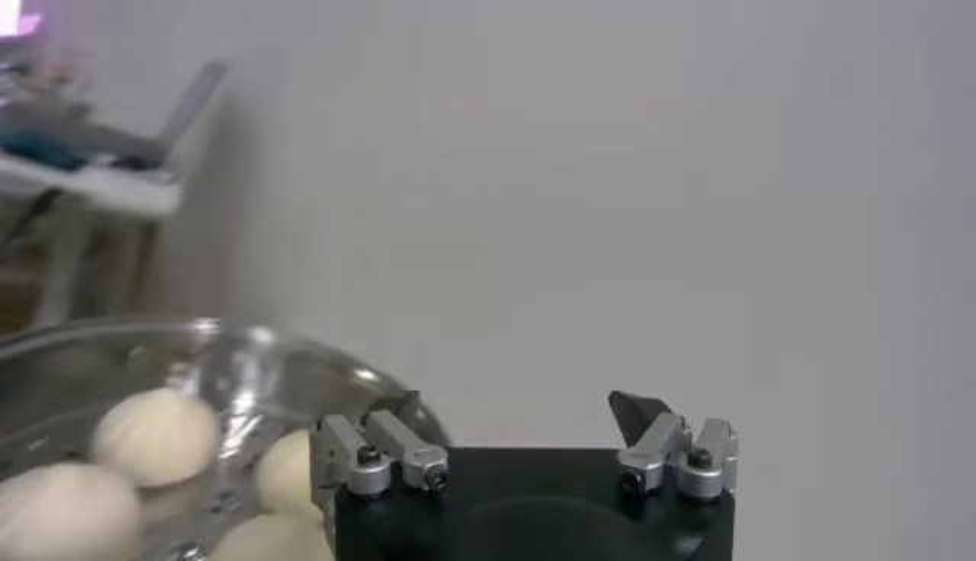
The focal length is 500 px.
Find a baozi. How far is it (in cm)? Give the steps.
Location: (153, 435)
Edge pixels: (112, 409), (206, 464)
Apparent span = sqrt((206 - 112)**2 + (464 - 409)**2) = 109 px
Actual span ~ 7.8 cm
Distance = focal length * actual span / apparent span = 500 * 7.8 / 109 = 35.8 cm
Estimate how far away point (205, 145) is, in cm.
121.7
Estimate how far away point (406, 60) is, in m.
0.809
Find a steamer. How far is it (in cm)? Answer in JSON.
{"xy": [227, 343], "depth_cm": 44.3}
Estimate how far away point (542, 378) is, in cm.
57.6
